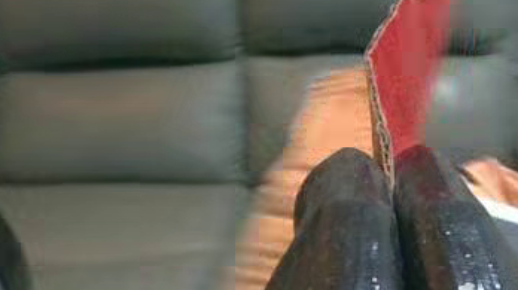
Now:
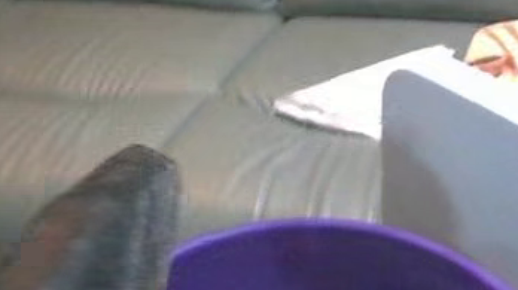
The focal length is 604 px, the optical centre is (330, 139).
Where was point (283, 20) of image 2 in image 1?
[249, 187]
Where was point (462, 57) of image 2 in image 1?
hidden
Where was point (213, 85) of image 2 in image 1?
[214, 244]
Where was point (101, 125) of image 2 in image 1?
[129, 285]
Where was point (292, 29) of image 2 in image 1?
[262, 193]
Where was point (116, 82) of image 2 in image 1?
[125, 250]
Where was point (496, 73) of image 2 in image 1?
hidden
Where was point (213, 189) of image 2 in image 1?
out of view
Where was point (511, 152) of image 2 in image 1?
out of view
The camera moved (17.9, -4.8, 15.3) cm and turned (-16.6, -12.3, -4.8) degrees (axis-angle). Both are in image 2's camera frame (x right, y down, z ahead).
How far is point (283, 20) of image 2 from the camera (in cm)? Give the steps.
In image 1: (249, 187)
Lens distortion: small
Without the rotation = (249, 187) rotated by (16.6, 12.3, 4.8) degrees = (383, 8)
Parallax in x = 383 − 283 = 100 px
Pixels from centre = 383 − 330 = 53 px
Depth = (focal length × move right − pixels from centre × move ahead) ÷ parallax = (604 × 17.9 − 53 × 15.3) ÷ 100 = (10811.6 − 810.9) ÷ 100 = 10000.7 ÷ 100 = 100.0 cm
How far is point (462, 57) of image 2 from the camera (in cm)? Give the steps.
In image 1: hidden, so can't triangulate
Estimated depth ≈ 79.7 cm
